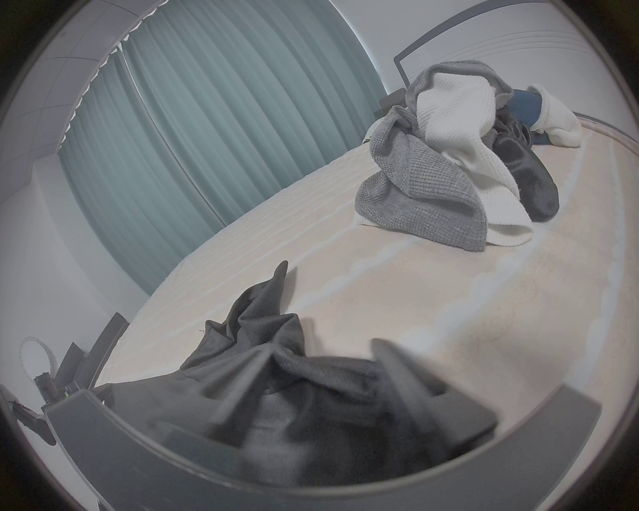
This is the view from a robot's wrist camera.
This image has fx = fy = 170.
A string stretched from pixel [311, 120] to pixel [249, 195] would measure 75 cm.
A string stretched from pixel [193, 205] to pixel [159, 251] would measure 74 cm.
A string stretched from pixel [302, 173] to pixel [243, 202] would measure 52 cm.
